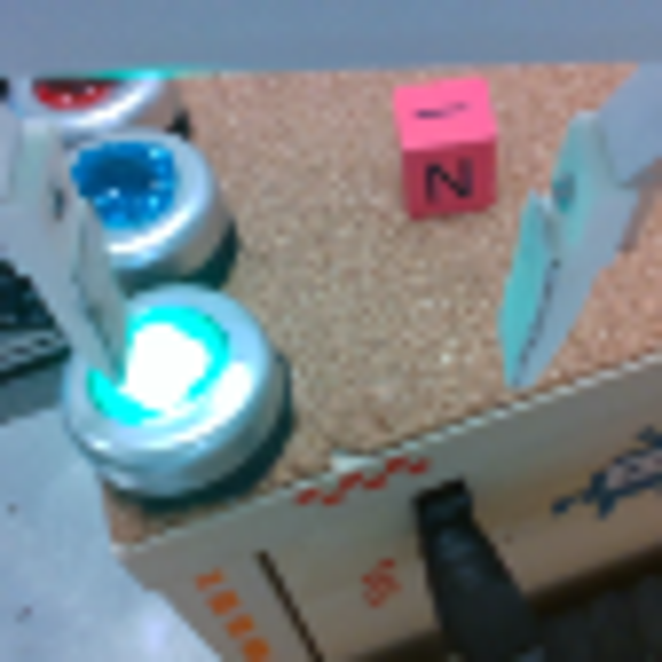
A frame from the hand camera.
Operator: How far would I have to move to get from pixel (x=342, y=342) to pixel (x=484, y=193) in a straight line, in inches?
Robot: Looks like 3.2 inches.
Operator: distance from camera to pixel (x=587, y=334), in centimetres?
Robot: The depth is 28.6 centimetres.
